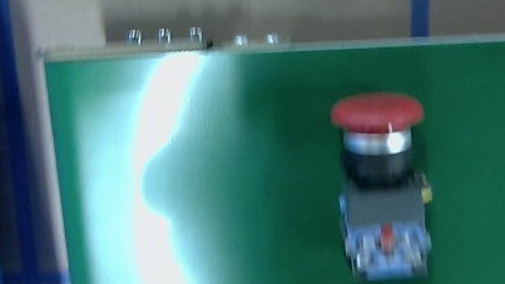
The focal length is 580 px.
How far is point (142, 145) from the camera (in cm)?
27.9
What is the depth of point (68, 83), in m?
0.274
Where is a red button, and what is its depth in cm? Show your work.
Position in the image: (382, 111)
Endpoints: (331, 113), (422, 113)
Size in pixels = 422 − 331 = 91 px
Actual size ≈ 4.2 cm
Depth = focal length × actual size / size in pixels = 580 × 4.2 / 91 = 26.8 cm
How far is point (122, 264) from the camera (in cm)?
29.0
